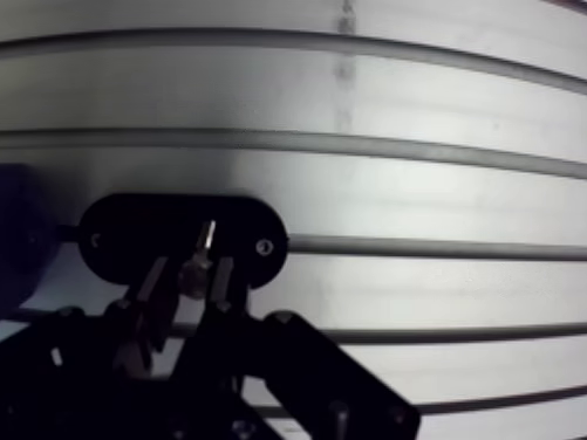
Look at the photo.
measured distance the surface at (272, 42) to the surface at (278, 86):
2.3 centimeters
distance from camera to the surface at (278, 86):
20.7 centimeters
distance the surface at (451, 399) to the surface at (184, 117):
22.1 centimeters
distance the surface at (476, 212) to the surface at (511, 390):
12.3 centimeters
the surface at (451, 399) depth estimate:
24.6 centimeters
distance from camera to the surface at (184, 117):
20.7 centimeters
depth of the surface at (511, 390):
24.9 centimeters
